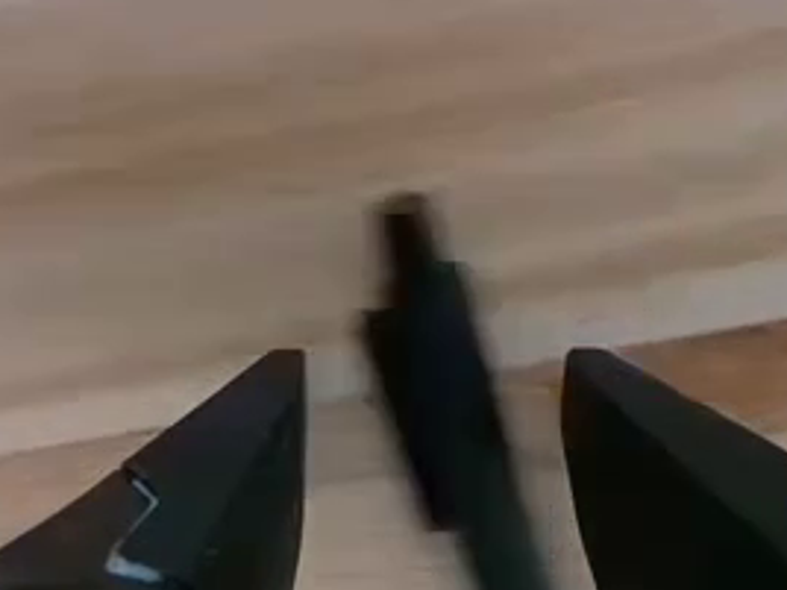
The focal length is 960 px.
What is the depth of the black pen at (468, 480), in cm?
11.6
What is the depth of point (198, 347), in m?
0.107
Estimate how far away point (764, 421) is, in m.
0.110
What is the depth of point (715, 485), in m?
0.072
